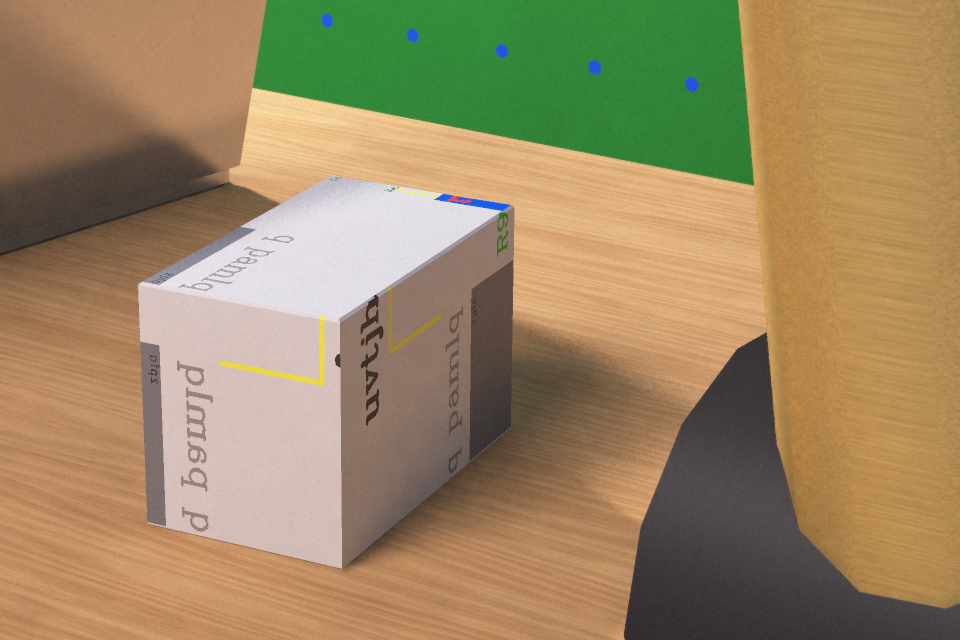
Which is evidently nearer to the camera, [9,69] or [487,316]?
[487,316]

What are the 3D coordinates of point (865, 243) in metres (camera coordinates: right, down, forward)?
(0.057, -0.011, 0.376)

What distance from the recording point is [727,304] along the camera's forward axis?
0.919 m

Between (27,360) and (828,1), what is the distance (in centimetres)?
54.5

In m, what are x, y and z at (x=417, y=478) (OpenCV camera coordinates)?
(-0.018, 0.047, 0.752)

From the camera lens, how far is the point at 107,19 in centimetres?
94.0

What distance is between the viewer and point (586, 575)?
71.6cm

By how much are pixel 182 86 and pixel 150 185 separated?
42mm

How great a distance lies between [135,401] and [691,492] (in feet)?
1.383

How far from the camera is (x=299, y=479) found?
713mm

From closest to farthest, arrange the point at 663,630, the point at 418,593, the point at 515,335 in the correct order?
the point at 663,630, the point at 418,593, the point at 515,335

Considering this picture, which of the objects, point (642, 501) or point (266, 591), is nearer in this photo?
point (266, 591)

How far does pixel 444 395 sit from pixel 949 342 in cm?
39.0

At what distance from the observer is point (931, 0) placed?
0.349m

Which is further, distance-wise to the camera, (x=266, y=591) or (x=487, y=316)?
(x=487, y=316)

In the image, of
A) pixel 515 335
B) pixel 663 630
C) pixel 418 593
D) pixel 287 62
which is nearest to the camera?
pixel 663 630

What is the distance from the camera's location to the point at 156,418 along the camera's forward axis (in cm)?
72.8

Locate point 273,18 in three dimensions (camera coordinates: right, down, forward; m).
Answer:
(-0.108, -0.158, 1.344)

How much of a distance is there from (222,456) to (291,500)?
24mm

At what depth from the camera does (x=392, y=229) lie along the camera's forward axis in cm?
76.0

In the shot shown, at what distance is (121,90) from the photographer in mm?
964

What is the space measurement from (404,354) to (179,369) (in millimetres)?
64

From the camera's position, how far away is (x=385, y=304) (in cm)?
71.4
